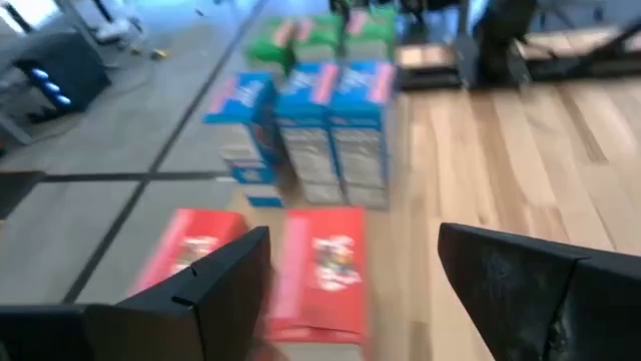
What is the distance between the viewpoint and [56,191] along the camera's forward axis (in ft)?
6.679

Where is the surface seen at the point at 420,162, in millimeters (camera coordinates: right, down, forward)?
(167, -36, 560)

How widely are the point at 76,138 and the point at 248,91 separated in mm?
2830

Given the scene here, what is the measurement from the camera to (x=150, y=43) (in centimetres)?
354.1

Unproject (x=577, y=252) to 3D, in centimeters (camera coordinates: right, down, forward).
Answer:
(5.2, 1.4, 6.6)

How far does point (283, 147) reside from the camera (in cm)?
32.4

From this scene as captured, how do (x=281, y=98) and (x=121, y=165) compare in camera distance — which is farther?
(x=121, y=165)

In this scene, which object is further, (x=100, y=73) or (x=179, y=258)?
(x=100, y=73)

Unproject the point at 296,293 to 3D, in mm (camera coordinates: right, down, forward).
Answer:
(-12, 51, 151)

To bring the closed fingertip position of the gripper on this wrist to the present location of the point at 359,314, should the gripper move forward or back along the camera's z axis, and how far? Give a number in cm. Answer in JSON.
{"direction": "forward", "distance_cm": 3.2}

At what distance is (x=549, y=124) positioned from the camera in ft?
1.870

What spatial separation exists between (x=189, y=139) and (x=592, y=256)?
231.7 cm

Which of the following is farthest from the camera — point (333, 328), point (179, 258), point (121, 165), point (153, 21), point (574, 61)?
point (153, 21)

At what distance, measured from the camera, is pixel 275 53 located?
0.339m

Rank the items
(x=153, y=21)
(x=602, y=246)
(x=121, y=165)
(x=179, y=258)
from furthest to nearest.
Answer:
(x=153, y=21) → (x=121, y=165) → (x=602, y=246) → (x=179, y=258)

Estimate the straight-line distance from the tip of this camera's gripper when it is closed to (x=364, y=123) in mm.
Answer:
155

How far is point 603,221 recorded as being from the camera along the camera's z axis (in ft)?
1.413

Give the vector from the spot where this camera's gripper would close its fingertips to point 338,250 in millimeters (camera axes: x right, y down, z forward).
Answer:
(-3, 14, 53)

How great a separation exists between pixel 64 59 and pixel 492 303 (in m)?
3.426

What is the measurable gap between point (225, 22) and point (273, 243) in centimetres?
388.3

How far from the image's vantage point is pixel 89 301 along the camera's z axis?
4.781ft

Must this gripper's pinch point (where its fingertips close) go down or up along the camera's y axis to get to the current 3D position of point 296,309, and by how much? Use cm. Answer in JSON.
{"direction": "down", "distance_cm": 3.8}

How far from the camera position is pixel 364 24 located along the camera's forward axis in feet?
1.105

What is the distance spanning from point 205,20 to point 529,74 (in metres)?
3.977

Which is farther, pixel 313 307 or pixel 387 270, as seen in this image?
pixel 387 270

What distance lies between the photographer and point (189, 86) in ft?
8.792

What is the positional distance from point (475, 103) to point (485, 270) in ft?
2.132
